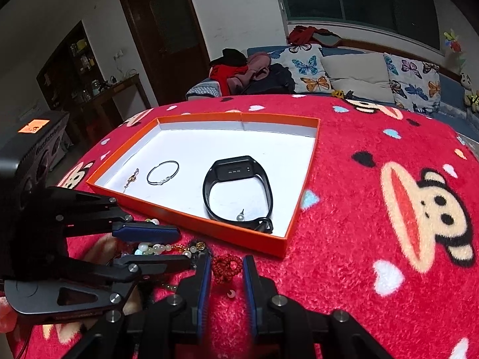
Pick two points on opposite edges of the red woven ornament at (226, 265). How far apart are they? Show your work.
Physical size ≈ 1.8 cm
Edges: (224, 254), (230, 281)
Size in pixels = sqrt((230 - 224)^2 + (281 - 254)^2) = 28 px
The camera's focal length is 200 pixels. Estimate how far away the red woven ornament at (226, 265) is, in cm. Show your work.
Distance from the camera = focal length * physical size / size in pixels = 200 * 1.8 / 28 = 12.9 cm
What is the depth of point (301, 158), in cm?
22.5
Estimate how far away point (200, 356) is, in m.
0.113
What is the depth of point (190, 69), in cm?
189.0
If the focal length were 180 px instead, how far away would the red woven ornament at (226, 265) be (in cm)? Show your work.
Distance from the camera = focal length * physical size / size in pixels = 180 * 1.8 / 28 = 11.6 cm
